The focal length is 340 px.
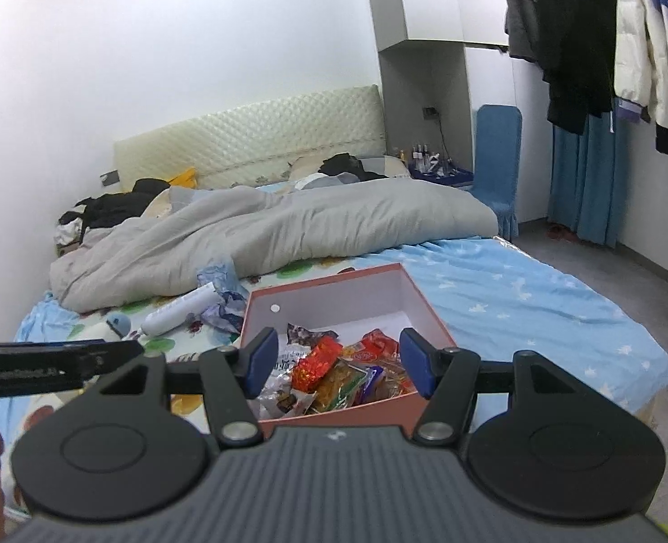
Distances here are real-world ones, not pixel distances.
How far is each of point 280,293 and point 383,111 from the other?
5.986 feet

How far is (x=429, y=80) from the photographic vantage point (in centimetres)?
197.3

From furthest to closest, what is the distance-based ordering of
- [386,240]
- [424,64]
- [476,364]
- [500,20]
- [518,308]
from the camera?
[424,64]
[500,20]
[386,240]
[518,308]
[476,364]

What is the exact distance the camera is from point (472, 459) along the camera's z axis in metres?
0.048

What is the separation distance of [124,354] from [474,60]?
2108 mm

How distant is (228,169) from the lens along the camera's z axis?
201.2 centimetres

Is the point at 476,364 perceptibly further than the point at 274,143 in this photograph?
No

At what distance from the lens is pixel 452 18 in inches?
55.33

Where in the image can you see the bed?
(514, 301)

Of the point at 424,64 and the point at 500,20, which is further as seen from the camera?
the point at 424,64

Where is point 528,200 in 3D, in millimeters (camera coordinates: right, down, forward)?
(1391, -495, 2067)

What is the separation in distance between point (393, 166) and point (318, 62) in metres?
0.914

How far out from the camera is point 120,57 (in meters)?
1.602

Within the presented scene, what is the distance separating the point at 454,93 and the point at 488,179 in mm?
591

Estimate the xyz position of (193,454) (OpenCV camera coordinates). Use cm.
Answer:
(-2.5, 3.2, 4.9)

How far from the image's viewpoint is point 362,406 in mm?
355

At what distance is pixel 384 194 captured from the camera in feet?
3.587

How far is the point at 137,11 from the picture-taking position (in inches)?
58.16
